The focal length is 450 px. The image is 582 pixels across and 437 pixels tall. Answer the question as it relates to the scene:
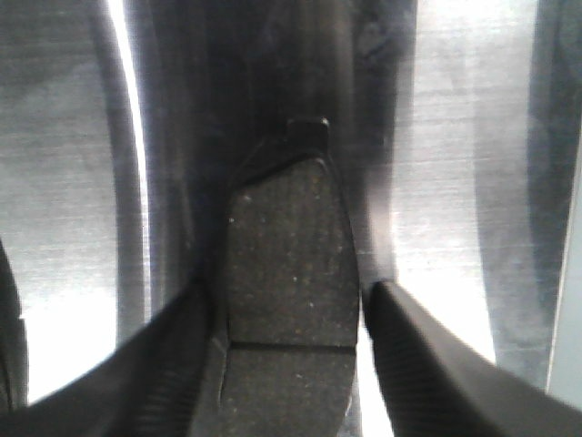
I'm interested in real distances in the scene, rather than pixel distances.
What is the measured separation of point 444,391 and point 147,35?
9.8 centimetres

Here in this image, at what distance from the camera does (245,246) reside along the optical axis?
11.2cm

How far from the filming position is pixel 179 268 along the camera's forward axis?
12.7cm

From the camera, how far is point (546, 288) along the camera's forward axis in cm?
12.1

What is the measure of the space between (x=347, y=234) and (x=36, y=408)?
7.2 cm

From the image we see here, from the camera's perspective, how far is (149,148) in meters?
0.116

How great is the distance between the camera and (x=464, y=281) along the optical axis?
0.397 ft

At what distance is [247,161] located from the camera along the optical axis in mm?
117

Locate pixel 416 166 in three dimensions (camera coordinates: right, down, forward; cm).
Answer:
(3.2, -1.0, 11.3)

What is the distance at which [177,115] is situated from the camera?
0.113 m

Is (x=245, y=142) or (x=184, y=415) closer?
(x=184, y=415)

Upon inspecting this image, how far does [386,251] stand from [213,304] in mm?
48

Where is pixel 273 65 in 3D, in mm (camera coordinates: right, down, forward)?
(-4, -33, 108)

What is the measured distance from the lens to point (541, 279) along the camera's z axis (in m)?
0.120

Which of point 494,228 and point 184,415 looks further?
point 494,228

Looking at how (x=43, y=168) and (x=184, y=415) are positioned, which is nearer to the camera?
(x=184, y=415)

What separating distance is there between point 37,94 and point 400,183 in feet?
0.305

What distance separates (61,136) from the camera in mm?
115

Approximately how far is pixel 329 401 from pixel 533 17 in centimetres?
10.7

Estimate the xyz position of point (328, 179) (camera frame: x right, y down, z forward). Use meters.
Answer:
(0.009, -0.006, 0.108)

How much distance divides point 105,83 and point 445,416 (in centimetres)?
10.2
